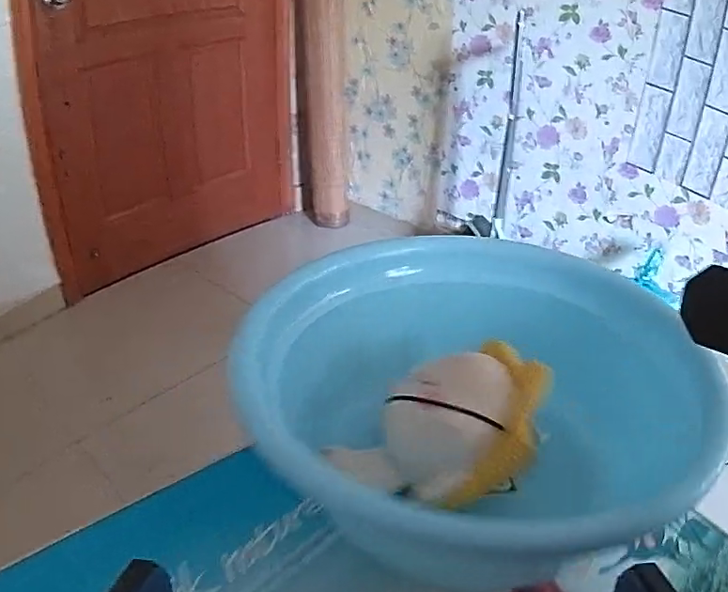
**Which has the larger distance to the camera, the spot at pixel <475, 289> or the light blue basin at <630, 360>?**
the spot at pixel <475, 289>

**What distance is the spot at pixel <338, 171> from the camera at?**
approx. 1.91 m

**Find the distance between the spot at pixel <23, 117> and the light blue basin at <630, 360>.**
approx. 1.52 m

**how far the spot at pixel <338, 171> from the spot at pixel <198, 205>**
approx. 0.47 m

